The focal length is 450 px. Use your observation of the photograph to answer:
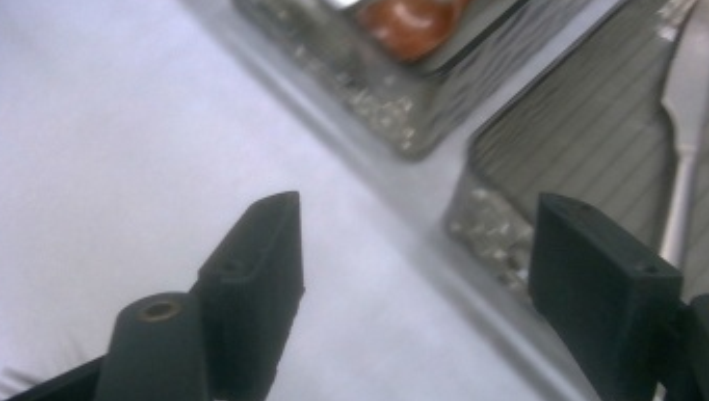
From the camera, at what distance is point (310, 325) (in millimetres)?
205

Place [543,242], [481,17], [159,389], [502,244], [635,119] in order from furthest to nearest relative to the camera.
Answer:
1. [481,17]
2. [635,119]
3. [502,244]
4. [543,242]
5. [159,389]

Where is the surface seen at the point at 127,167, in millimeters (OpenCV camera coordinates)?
(-116, -17, 237)

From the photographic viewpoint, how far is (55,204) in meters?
0.232

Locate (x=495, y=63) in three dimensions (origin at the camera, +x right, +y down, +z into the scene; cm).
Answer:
(6.2, -6.0, 19.4)

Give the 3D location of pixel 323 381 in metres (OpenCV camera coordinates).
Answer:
(-0.013, 0.078, 0.197)

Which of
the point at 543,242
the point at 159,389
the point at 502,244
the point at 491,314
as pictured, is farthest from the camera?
the point at 491,314

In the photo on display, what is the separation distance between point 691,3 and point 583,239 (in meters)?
0.260

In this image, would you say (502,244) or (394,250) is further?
(394,250)

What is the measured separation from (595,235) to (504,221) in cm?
7.5

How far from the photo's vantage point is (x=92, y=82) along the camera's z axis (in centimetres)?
25.5

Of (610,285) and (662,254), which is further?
(662,254)

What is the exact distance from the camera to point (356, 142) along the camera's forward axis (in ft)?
0.764

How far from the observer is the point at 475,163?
5.64 inches

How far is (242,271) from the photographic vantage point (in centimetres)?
7.1

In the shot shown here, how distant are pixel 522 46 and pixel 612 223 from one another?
0.152m

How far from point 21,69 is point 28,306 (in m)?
0.135

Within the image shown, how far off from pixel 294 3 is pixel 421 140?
7.9 centimetres

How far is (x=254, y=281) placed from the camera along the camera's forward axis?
0.070m

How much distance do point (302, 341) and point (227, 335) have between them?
5.49 inches

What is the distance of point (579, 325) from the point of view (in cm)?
7.9

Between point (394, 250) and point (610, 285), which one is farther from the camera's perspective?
point (394, 250)

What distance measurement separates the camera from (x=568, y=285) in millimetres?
82
